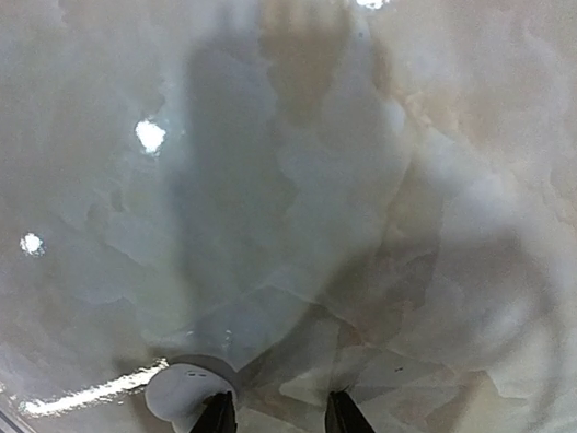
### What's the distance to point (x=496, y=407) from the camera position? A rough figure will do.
Somewhere near 9 cm.

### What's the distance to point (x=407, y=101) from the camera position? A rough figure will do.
Somewhere near 6 cm.

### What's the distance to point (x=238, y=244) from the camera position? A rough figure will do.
Somewhere near 8 cm.

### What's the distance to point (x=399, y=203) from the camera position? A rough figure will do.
Somewhere near 7 cm.

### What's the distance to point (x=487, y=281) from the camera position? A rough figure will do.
Somewhere near 8 cm.

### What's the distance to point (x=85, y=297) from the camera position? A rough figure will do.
Somewhere near 9 cm.

